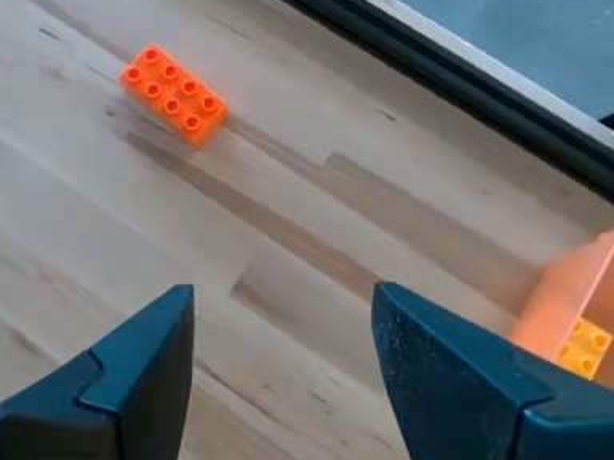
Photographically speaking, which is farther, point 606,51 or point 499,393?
point 606,51

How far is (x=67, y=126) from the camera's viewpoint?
31.7 centimetres

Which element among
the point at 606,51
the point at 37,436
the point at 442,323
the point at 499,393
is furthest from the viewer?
the point at 606,51

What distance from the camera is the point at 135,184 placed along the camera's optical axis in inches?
12.52

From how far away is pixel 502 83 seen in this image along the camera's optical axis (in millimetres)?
346

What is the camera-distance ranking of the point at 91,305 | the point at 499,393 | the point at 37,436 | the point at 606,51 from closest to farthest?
the point at 37,436
the point at 499,393
the point at 91,305
the point at 606,51

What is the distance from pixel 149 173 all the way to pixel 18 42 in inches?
5.05

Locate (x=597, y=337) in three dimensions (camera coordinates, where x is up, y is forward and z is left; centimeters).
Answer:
(-6.2, 32.3, -16.5)

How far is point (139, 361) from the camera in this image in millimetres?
68

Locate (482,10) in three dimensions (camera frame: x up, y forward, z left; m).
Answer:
(0.552, 1.342, -0.432)

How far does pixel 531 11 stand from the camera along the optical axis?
4.451 feet

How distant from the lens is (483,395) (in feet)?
0.23

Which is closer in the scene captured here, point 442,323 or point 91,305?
point 442,323

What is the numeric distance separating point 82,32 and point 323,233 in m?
0.21

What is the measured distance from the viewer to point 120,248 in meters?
0.31

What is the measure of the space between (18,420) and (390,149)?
324mm

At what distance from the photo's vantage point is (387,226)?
1.106 ft

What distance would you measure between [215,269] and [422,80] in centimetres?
18.5

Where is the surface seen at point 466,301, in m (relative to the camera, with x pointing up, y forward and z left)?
(-0.044, 0.338, -0.097)

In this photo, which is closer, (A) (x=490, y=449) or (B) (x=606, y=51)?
(A) (x=490, y=449)

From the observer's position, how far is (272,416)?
12.27 inches

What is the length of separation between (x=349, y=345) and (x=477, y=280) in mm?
91

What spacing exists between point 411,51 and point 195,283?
0.20m
